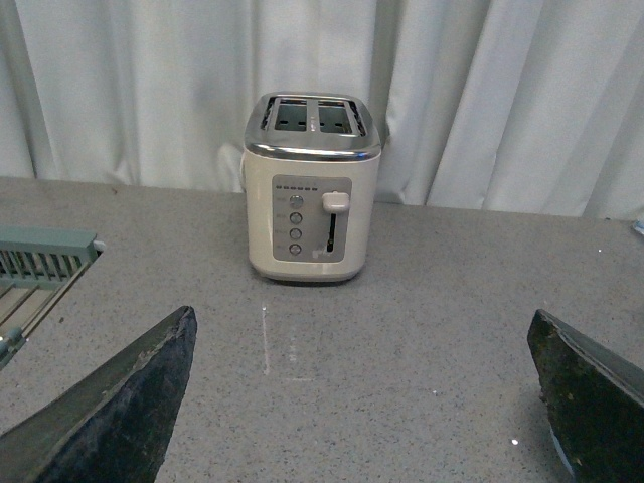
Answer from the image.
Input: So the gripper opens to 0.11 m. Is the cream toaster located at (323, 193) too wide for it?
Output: yes
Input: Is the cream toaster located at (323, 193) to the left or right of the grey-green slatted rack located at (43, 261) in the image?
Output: right
